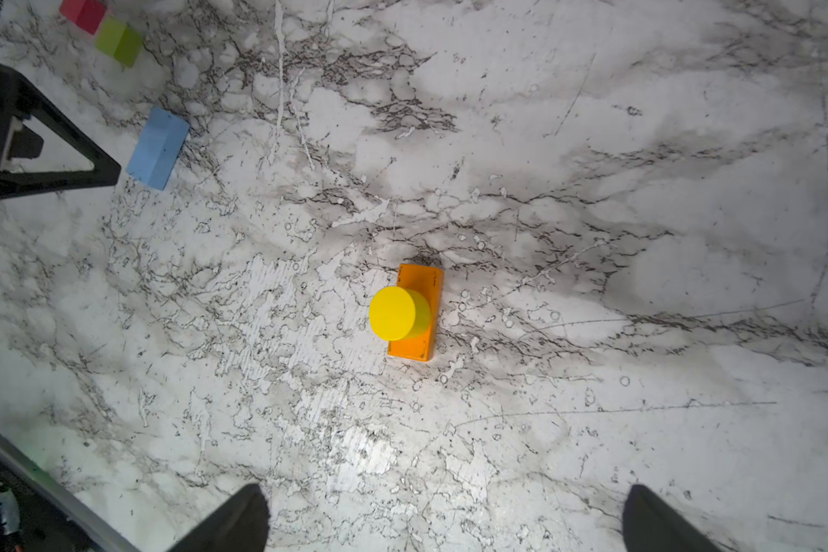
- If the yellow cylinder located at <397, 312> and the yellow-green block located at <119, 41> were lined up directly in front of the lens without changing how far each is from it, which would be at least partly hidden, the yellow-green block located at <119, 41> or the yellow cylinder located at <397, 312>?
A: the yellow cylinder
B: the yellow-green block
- B
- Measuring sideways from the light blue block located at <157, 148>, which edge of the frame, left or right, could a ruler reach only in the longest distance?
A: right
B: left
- A
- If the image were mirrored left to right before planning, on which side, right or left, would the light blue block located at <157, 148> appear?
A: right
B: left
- A
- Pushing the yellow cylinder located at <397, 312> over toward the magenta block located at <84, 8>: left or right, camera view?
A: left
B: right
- A
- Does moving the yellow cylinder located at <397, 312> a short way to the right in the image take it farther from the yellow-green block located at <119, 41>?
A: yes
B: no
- A
